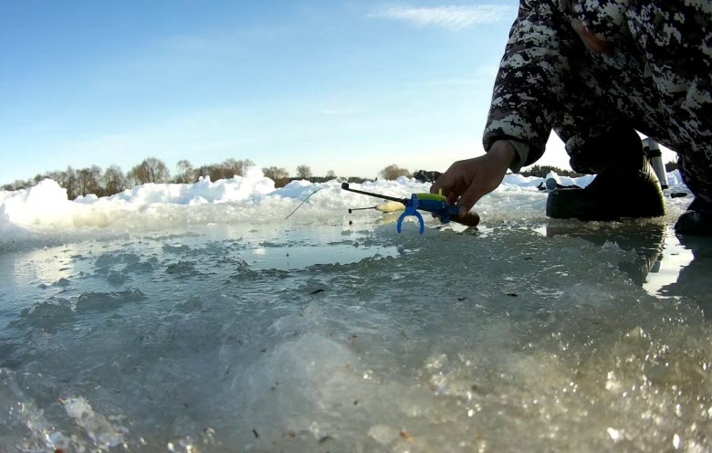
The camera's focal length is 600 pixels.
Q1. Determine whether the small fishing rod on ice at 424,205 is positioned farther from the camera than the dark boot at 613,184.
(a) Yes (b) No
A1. b

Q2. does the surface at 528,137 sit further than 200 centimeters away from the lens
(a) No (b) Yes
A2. a

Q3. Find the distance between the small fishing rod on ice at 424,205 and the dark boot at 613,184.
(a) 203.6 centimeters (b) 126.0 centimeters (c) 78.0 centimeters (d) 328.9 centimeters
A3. c

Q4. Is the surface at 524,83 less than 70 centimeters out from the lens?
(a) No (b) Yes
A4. a

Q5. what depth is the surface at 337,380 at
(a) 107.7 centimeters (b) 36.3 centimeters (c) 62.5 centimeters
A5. c

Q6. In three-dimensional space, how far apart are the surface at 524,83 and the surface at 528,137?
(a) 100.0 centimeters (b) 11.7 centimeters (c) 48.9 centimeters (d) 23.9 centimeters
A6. b

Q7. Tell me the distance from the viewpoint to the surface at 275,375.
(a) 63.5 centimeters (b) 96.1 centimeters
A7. a

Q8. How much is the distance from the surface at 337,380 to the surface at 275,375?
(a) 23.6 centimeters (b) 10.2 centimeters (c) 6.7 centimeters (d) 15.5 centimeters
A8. c

